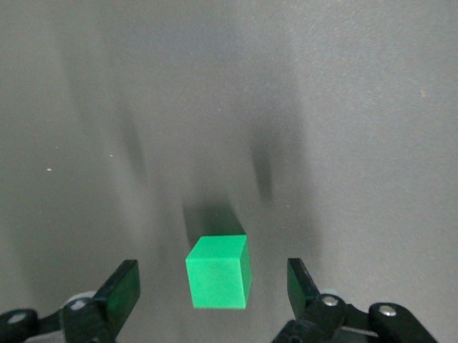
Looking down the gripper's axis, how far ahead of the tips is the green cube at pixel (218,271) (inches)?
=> approximately 0.3 in
